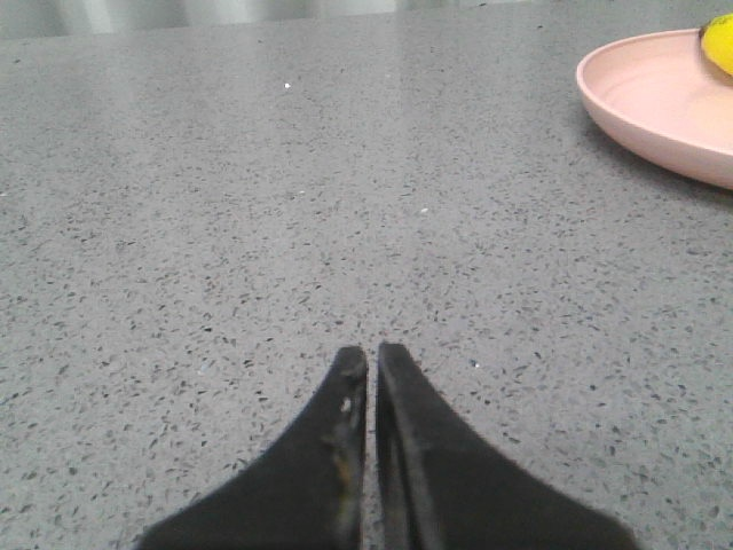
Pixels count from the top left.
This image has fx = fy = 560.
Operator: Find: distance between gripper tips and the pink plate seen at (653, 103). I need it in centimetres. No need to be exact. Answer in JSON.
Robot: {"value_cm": 30}
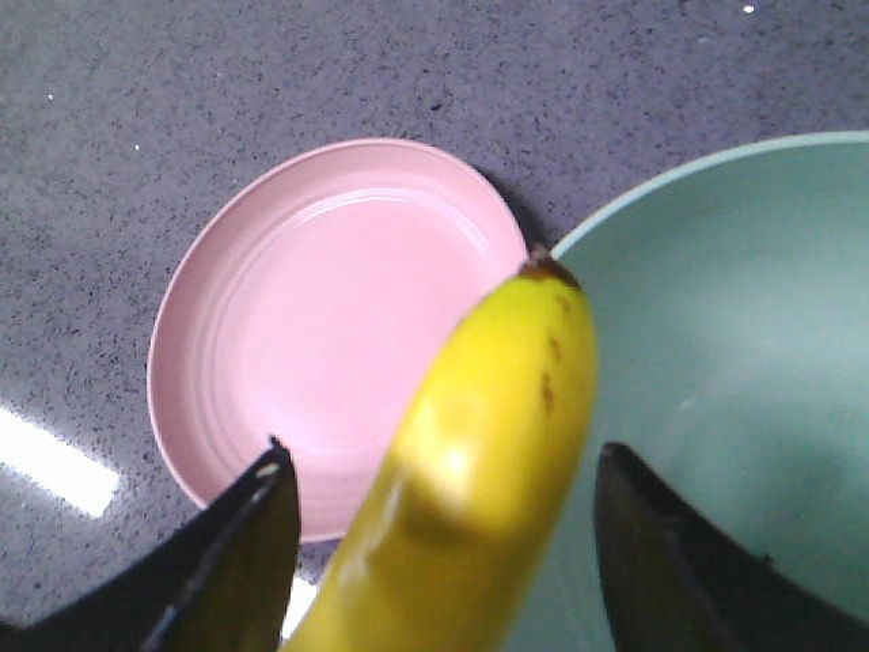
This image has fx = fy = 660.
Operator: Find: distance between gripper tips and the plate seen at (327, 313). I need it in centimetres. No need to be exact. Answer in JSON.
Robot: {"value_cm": 23}
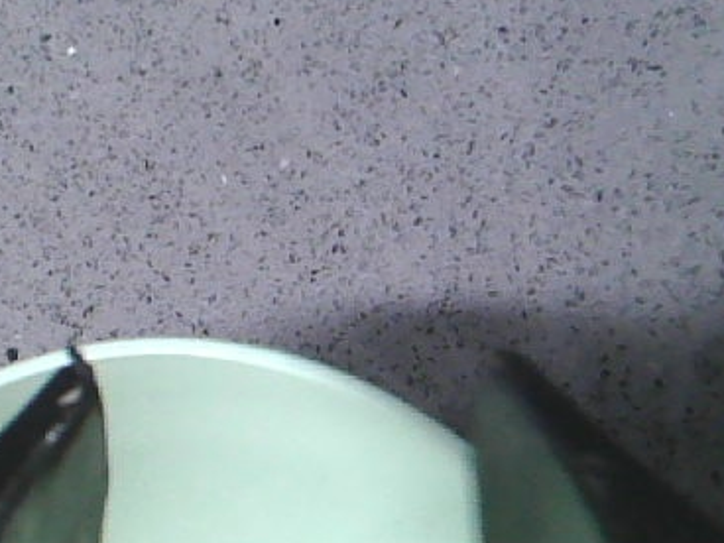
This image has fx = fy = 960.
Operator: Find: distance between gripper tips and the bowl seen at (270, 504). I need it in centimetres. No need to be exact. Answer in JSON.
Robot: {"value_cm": 12}
